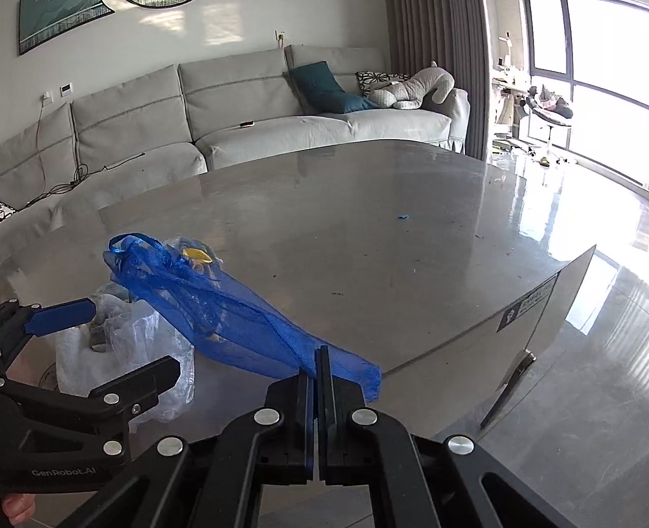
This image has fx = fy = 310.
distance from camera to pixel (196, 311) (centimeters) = 13.5
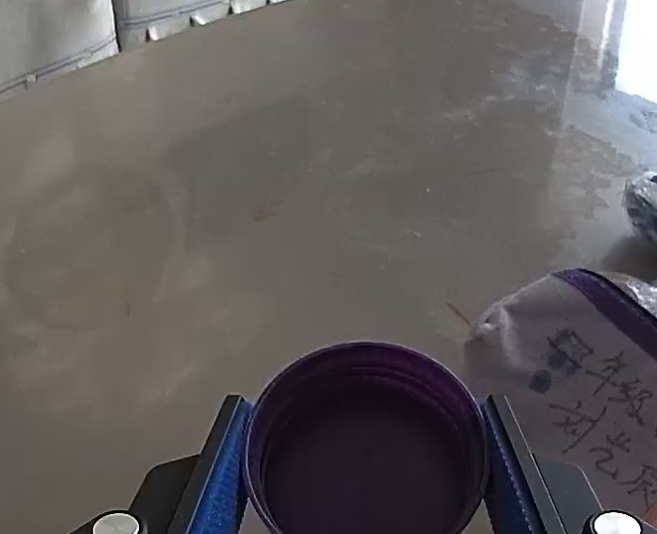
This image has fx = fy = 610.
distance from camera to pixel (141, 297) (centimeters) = 31.9
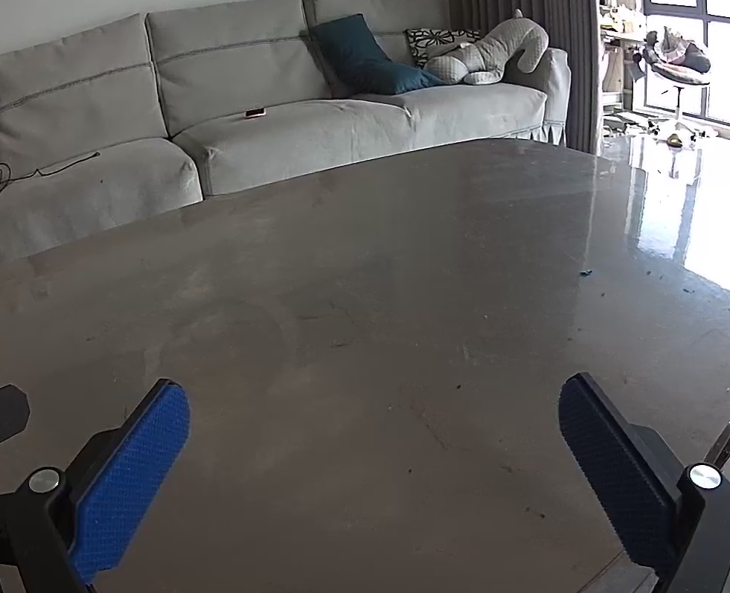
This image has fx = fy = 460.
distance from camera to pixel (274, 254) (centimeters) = 48.4
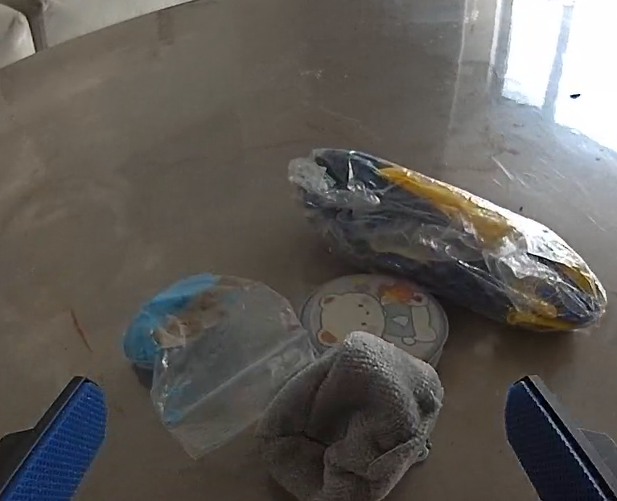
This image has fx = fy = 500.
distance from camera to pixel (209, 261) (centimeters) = 22.9
